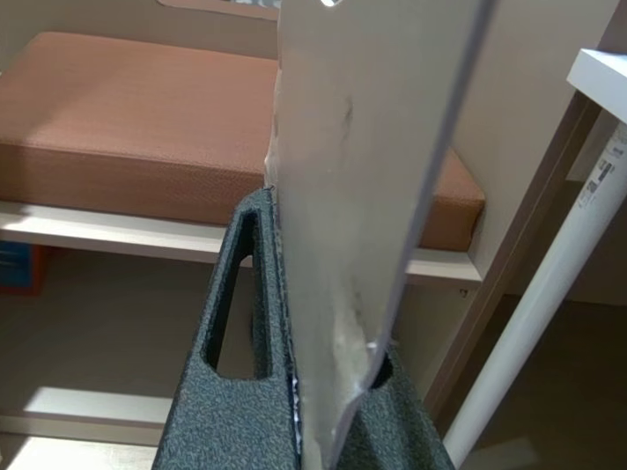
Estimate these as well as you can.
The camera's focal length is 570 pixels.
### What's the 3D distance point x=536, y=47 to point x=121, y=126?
approximately 516 mm

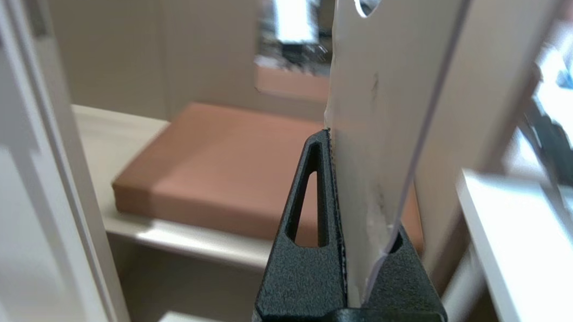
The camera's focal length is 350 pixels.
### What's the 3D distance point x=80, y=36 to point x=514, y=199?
approximately 1189 mm

